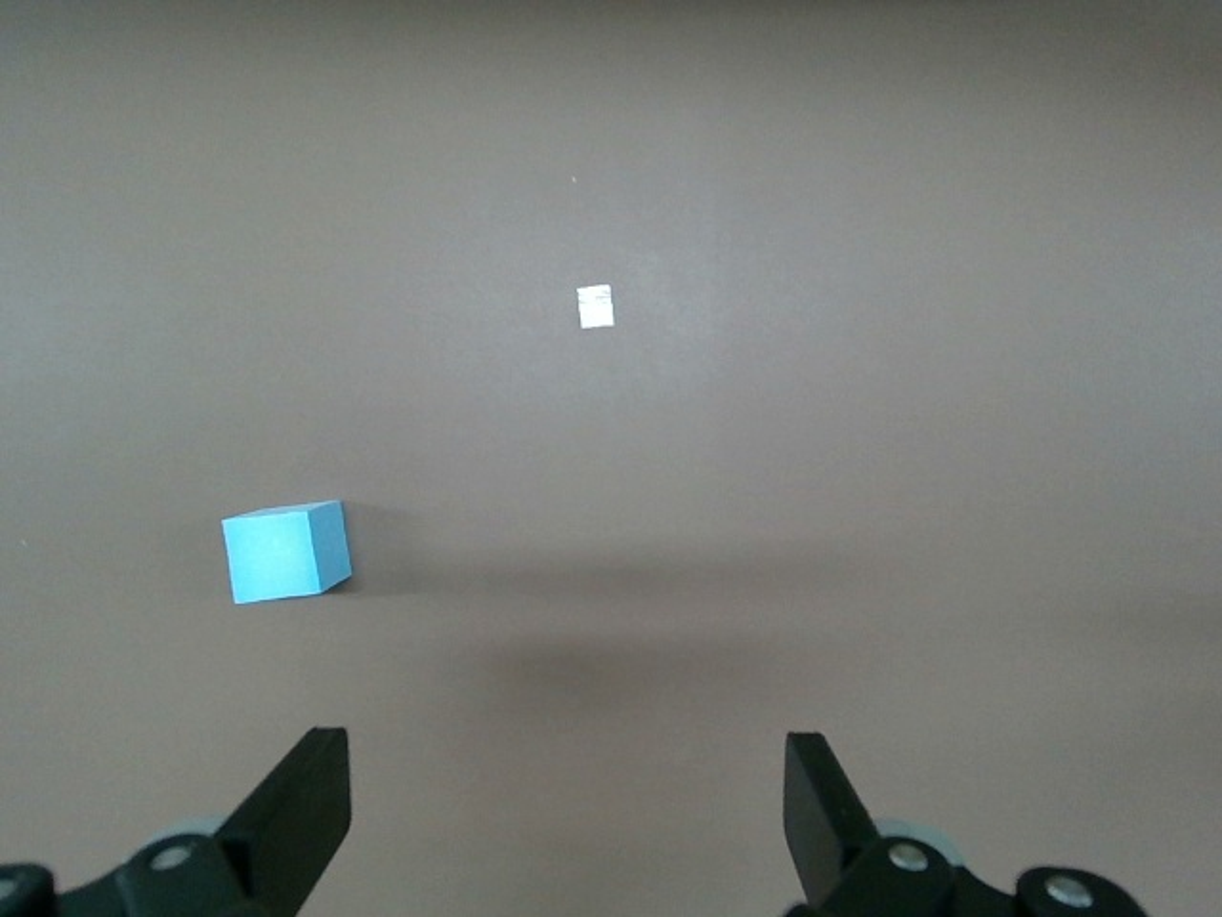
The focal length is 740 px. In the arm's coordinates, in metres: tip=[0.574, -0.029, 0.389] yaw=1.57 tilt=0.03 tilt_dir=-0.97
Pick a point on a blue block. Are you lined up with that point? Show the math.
Blue block: at (287, 553)
Going straight down, the gripper lands at: (615, 495)
Error right in the picture ~ -0.222 m
Error up in the picture ~ -0.027 m
Picture right, in the arm's axes = (cos(yaw), sin(yaw)) = (cos(1.57), sin(1.57)) = (0.001, 1.000)
Picture up, in the arm's axes = (-sin(yaw), cos(yaw)) = (-1.000, 0.001)
Move = error right * picture right + error up * picture up = -0.222 * (0.001, 1.000) + (-0.027) * (-1.000, 0.001) = (0.027, -0.222) m
New position = tip + move = (0.574, -0.029) + (0.027, -0.222) = (0.601, -0.251) m
Length of the move = sqrt(0.027**2 + (-0.222)**2) = 0.224 m
Lined up (within 0.02 m)? 0.224 >= 0.02, so no
